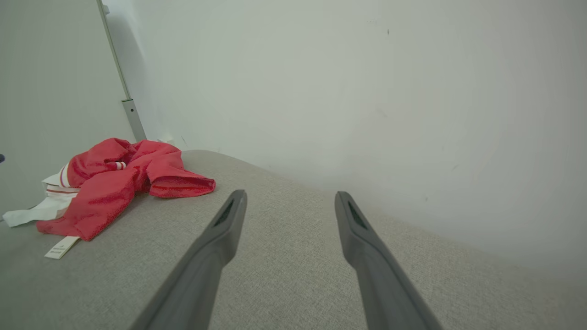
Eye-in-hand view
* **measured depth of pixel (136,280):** 21.5 cm
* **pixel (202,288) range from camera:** 6.5 cm
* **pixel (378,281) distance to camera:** 6.6 cm
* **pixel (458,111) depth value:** 39.9 cm
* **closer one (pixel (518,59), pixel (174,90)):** pixel (518,59)
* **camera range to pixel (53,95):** 74.1 cm
